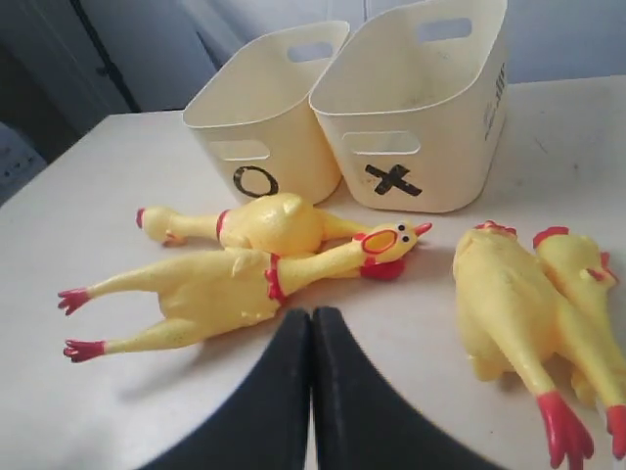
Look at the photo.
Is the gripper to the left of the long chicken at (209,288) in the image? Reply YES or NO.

NO

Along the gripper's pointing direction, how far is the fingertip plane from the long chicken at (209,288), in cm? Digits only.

31.5

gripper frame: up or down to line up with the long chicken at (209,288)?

down

